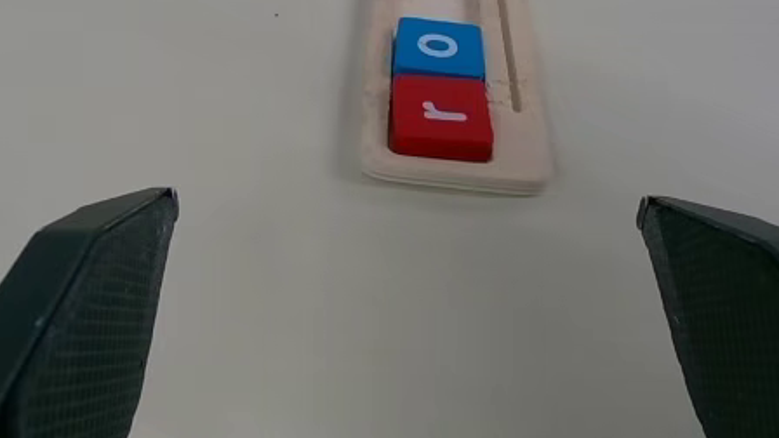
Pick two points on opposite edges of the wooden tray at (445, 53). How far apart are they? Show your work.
Real size: about 6.5 cm
Edges: (364, 47), (537, 60)
Size in the image = sqrt((537 - 364)^2 + (60 - 47)^2) = 173 px
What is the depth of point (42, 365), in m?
0.06
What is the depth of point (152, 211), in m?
0.09
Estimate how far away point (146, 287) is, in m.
0.09
